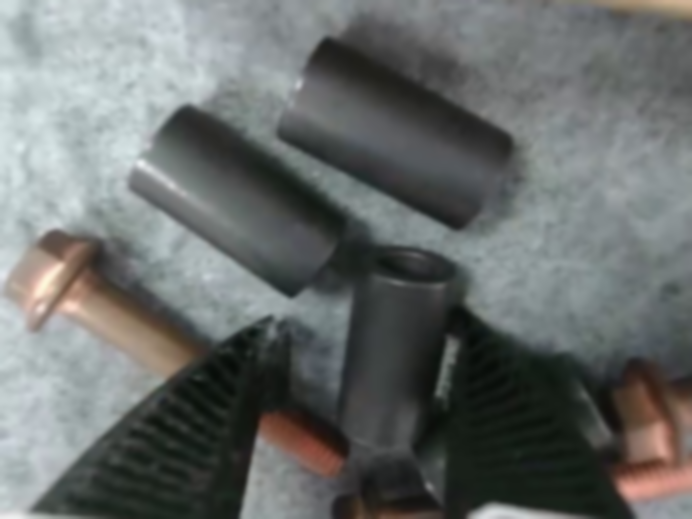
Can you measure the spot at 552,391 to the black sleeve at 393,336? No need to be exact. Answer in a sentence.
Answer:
The direct distance between the spot at 552,391 and the black sleeve at 393,336 works out to 3 centimetres.
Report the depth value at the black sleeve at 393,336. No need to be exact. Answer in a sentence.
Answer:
The camera sees the black sleeve at 393,336 at a depth of 10 centimetres.
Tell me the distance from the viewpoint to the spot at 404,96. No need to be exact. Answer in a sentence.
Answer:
The spot at 404,96 sits 8 centimetres from the camera.
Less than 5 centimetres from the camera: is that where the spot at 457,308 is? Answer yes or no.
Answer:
no
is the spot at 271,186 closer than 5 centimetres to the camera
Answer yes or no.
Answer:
no
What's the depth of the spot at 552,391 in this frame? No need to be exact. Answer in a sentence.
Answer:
The image puts the spot at 552,391 at a depth of 11 centimetres.
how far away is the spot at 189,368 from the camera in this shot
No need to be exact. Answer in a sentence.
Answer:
The distance between the lens and the spot at 189,368 is 11 centimetres.
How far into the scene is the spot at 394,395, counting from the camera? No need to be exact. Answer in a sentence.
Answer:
Along the camera's viewing axis, the spot at 394,395 is 11 centimetres out.
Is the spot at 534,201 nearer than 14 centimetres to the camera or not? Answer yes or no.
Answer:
yes
